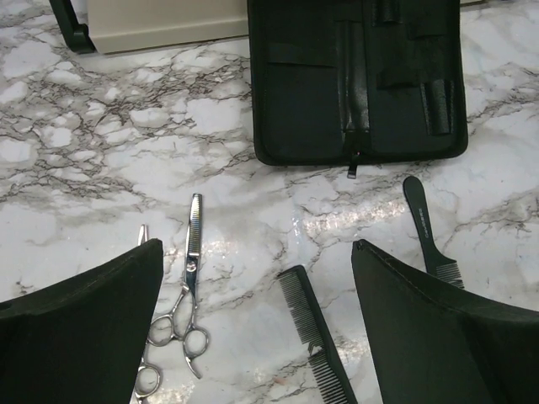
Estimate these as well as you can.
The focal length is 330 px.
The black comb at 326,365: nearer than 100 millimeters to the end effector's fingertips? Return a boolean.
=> False
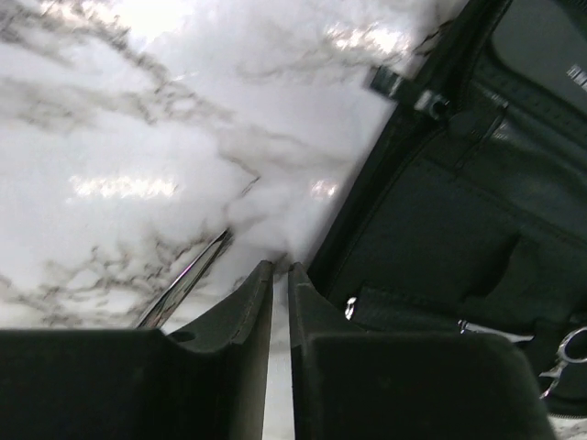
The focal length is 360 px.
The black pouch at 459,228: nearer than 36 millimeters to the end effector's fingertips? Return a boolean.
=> False
